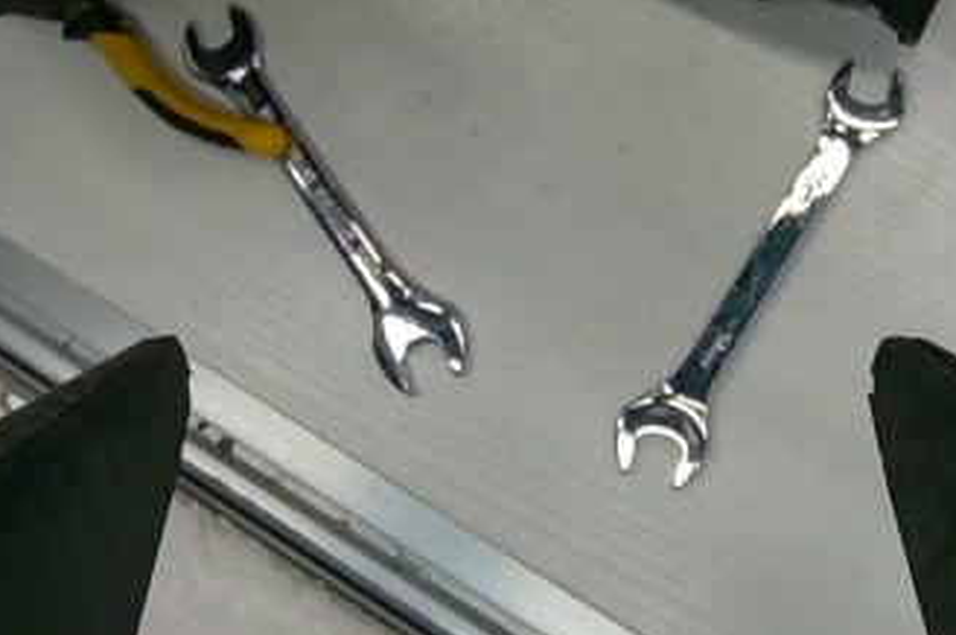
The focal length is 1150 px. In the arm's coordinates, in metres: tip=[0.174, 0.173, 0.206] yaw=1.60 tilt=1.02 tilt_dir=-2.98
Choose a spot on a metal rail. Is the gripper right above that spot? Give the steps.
Metal rail: pixel (467, 604)
Going straight down, the gripper lands at: (677, 377)
Error right in the picture ≈ -0.069 m
Error up in the picture ≈ -0.071 m
Picture right, in the arm's axes = (cos(yaw), sin(yaw)) = (cos(1.60), sin(1.60)) = (-0.029, 1.000)
Picture up, in the arm's axes = (-sin(yaw), cos(yaw)) = (-1.000, -0.029)
Move = error right * picture right + error up * picture up = -0.069 * (-0.029, 1.000) + (-0.071) * (-1.000, -0.029) = (0.073, -0.067) m
Goal = tip + move = (0.174, 0.173) + (0.073, -0.067) = (0.247, 0.106) m
Length of the move = sqrt(0.073^2 + (-0.067)^2) = 0.099 m
Lined up (within 0.02 m)? 0.099 >= 0.02, so no
